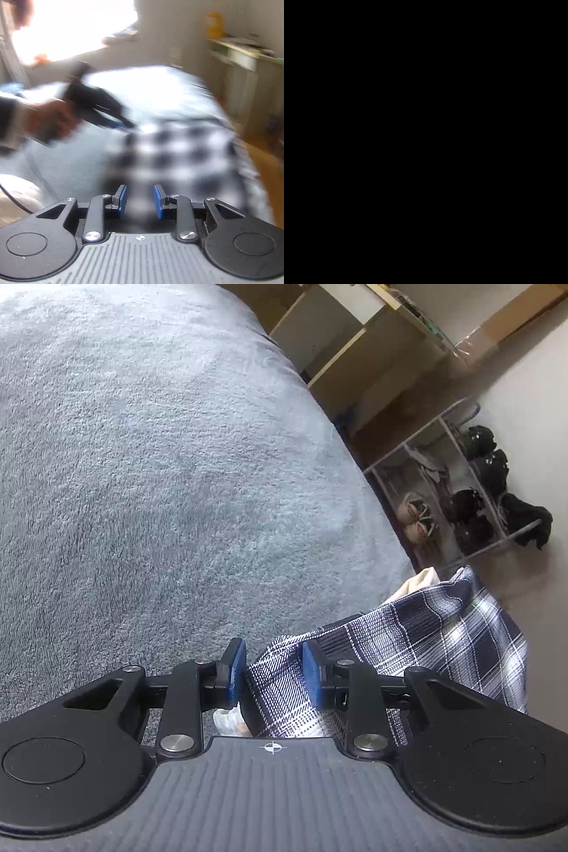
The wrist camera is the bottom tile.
Input: Determine whether the grey fleecy bed at pixel [98, 480] is located at a distance greater than 0.09 m from the camera.
(a) No
(b) Yes
Output: b
Input: Work out how far the surface at [477, 439] is from the camera's viewpoint.
(a) 1.244 m
(b) 0.822 m
Output: b
Input: what depth is the plaid garment at pixel [426, 633] at
(a) 0.151 m
(b) 0.413 m
(c) 0.211 m
(d) 0.295 m
Output: c
Input: What depth would a depth sensor at the camera report for the surface at [178, 355]?
(a) 0.303 m
(b) 0.211 m
Output: a
